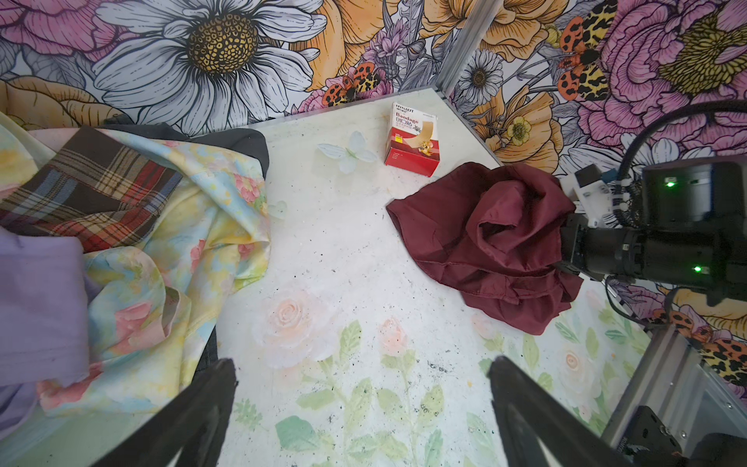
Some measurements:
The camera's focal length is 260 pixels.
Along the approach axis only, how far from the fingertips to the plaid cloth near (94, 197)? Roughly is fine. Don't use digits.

Two hundred one millimetres

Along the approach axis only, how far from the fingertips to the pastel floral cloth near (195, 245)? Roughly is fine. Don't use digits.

One hundred ninety-seven millimetres

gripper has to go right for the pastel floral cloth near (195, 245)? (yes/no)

No

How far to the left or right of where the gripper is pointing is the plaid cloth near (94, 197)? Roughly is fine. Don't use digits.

Two hundred eighty-one millimetres to the left

